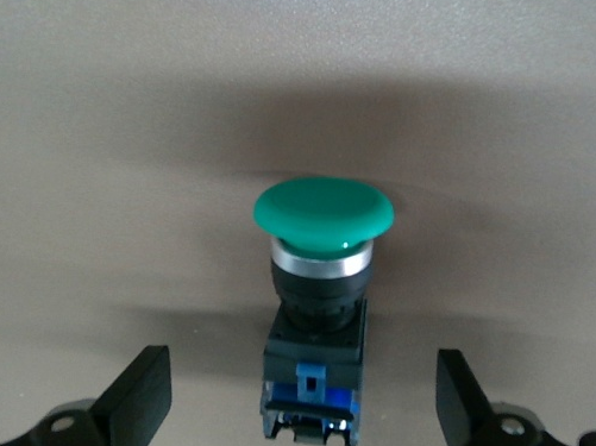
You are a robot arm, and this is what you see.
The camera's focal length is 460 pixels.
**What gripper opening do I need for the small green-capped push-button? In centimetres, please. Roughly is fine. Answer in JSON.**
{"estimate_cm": 4}

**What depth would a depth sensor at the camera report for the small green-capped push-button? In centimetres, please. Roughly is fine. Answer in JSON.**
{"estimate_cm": 12}

